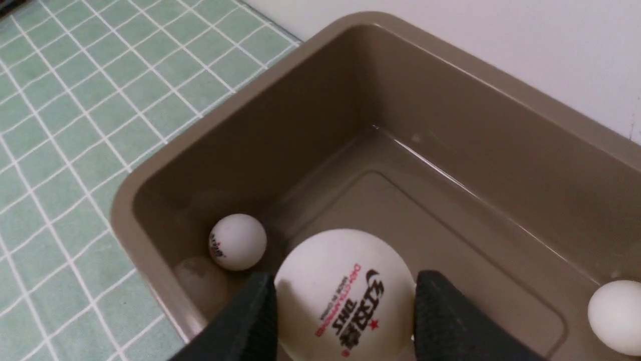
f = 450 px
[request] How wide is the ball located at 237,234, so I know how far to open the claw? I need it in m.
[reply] 0.041
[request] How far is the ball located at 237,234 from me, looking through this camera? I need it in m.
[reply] 0.322
